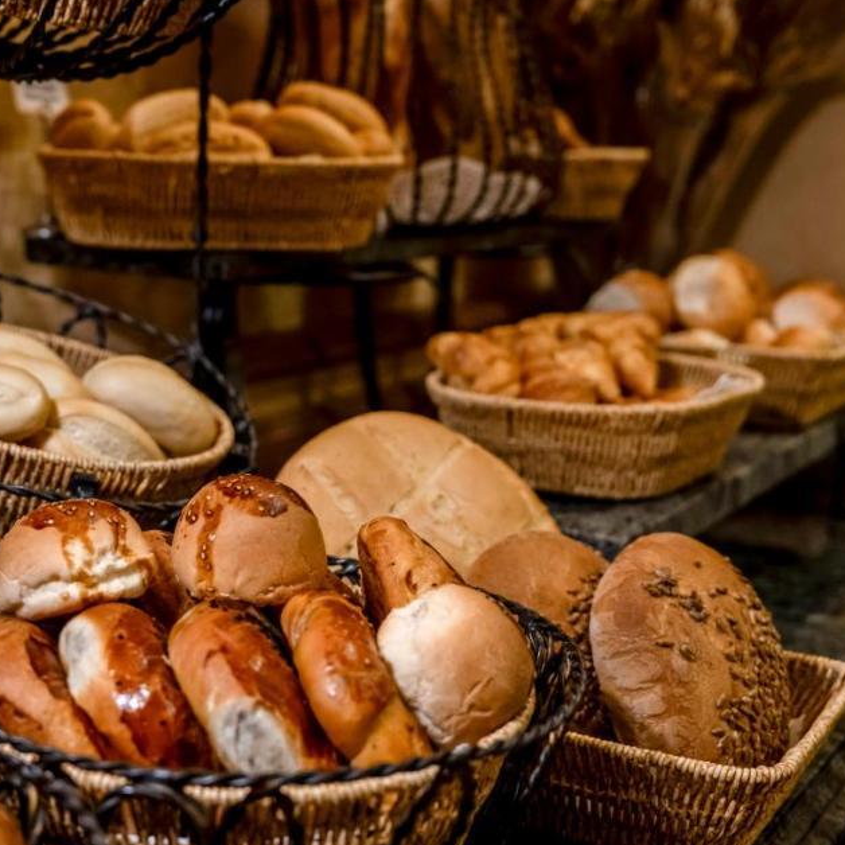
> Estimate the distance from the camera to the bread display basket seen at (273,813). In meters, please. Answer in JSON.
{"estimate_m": 1.08}
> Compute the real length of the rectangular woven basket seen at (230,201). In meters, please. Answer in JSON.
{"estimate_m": 0.33}
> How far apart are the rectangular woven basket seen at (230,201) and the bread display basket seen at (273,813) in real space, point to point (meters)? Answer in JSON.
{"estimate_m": 0.88}
